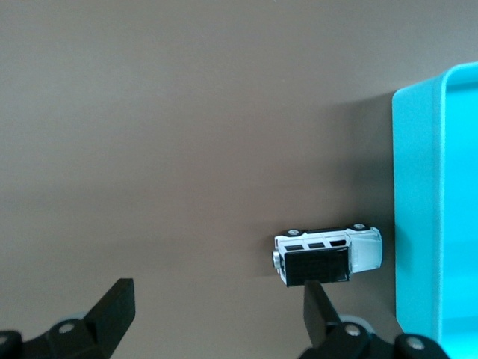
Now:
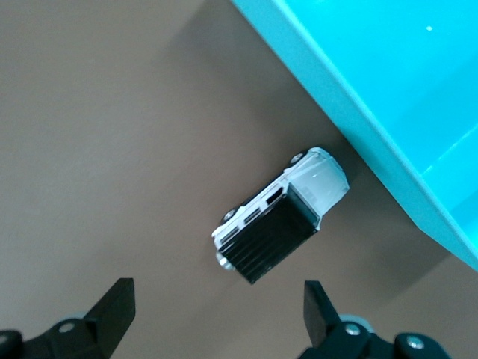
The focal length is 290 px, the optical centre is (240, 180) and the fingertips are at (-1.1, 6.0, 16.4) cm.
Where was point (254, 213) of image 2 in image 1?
[317, 244]
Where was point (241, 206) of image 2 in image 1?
[305, 232]
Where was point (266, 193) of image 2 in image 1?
[330, 236]
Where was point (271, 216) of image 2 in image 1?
[331, 255]
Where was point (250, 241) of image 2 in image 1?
[306, 260]
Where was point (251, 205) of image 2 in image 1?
[315, 237]
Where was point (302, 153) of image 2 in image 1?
[365, 226]
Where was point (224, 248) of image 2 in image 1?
[287, 254]
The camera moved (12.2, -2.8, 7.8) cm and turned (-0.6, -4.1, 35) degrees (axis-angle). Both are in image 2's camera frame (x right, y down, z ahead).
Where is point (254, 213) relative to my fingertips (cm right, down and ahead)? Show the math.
Same point in image 1: (317, 244)
Lens distortion: small
Without the rotation = (317, 244) rotated by (0.6, 4.1, -35) degrees = (361, 179)
Parallax in x = 361 − 254 = 107 px
Pixels from centre = 361 − 240 = 121 px
Depth = (focal length × move right − pixels from centre × move ahead) / parallax = (290 × 12.2 − 121 × 7.8) / 107 = (3538 − 943.8) / 107 = 2594.2 / 107 = 24.2 cm
Right of the camera = (x − centre x) × depth / focal length = (254 − 240) × 24.2 / 290 = 1.2 cm
Down from the camera = (y − centre y) × depth / focal length = (213 − 180) × 24.2 / 290 = 2.8 cm
From the fingertips = (right, down, depth) − fingertips = (1.2, 2.8, 24.2) − (-1.1, 6.0, 16.4) = (2.3, -3.2, 7.8) cm
Between the fingers? no
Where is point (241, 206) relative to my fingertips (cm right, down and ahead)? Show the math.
Same point in image 1: (305, 232)
Lens distortion: small
Without the rotation = (305, 232) rotated by (0.6, 4.1, -35) degrees = (344, 176)
Parallax in x = 344 − 241 = 103 px
Pixels from centre = 344 − 240 = 104 px
Depth = (focal length × move right − pixels from centre × move ahead) / parallax = (290 × 12.2 − 104 × 7.8) / 103 = (3538 − 811.2) / 103 = 2726.8 / 103 = 26.5 cm
Right of the camera = (x − centre x) × depth / focal length = (241 − 240) × 26.5 / 290 = 0.1 cm
Down from the camera = (y − centre y) × depth / focal length = (206 − 180) × 26.5 / 290 = 2.4 cm
From the fingertips = (right, down, depth) − fingertips = (0.1, 2.4, 26.5) − (-1.1, 6.0, 16.4) = (1.2, -3.6, 10.1) cm
Between the fingers? no
